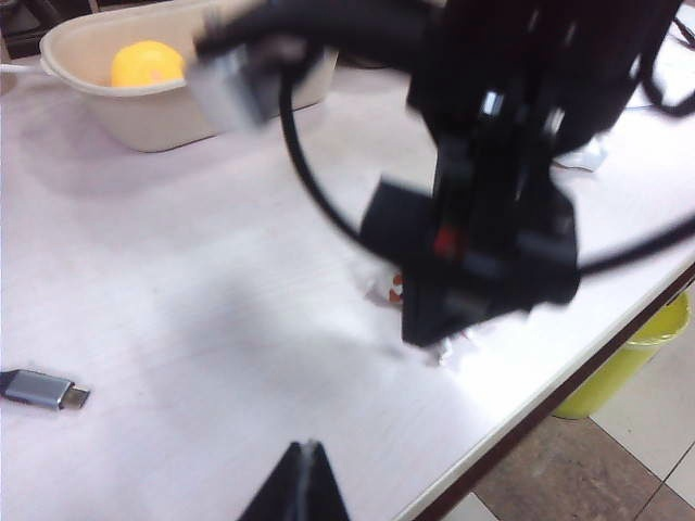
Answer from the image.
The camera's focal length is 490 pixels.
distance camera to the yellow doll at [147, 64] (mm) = 299
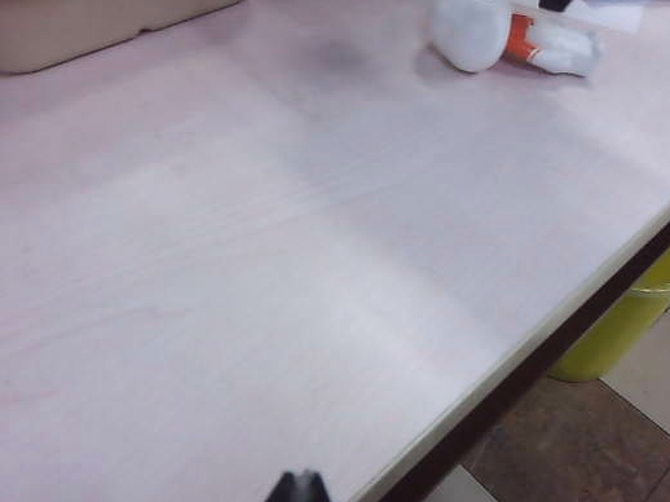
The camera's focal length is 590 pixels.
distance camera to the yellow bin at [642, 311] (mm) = 788
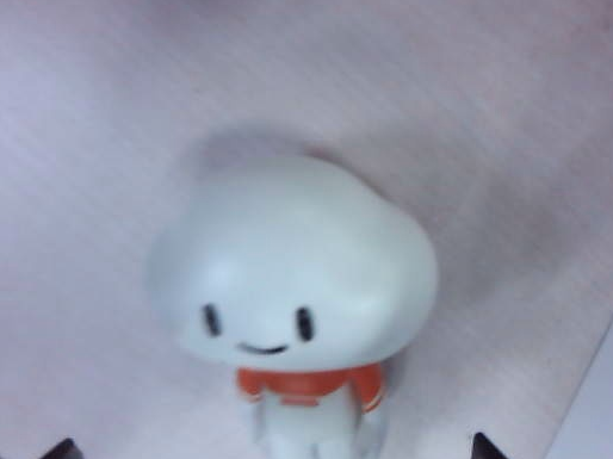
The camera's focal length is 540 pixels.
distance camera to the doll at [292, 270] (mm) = 93
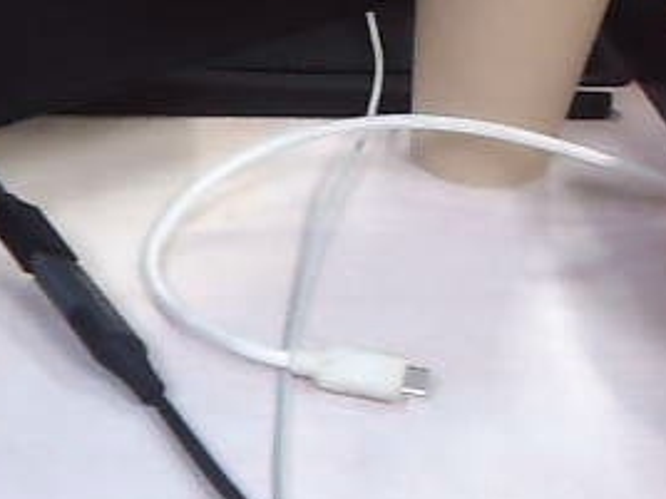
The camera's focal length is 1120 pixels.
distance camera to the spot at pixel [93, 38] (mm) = 353
